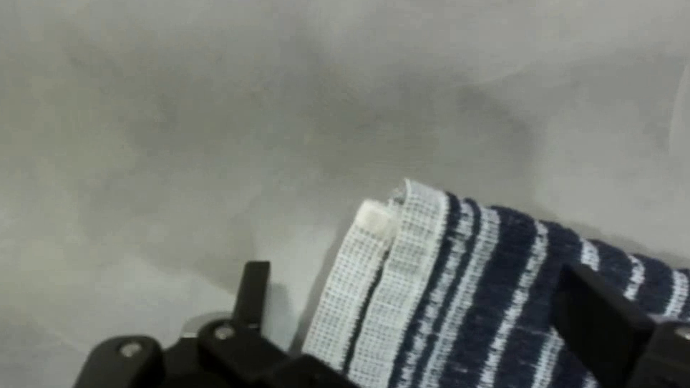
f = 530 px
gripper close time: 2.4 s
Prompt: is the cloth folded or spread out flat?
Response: The cloth is folded.

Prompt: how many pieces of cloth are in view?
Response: There is one piece of cloth.

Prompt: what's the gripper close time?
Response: 2.4 s

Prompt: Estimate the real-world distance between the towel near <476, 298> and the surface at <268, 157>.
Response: 8.1 centimetres

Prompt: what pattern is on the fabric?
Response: navy and white stripes

